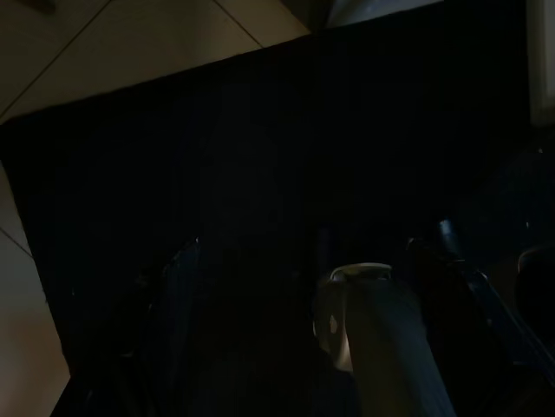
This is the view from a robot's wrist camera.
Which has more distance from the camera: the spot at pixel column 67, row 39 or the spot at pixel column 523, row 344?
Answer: the spot at pixel column 67, row 39
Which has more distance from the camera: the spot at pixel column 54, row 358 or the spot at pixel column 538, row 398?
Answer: the spot at pixel column 54, row 358
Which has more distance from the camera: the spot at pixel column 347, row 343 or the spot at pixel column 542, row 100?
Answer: the spot at pixel column 542, row 100
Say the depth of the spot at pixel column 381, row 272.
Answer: 32.5 centimeters
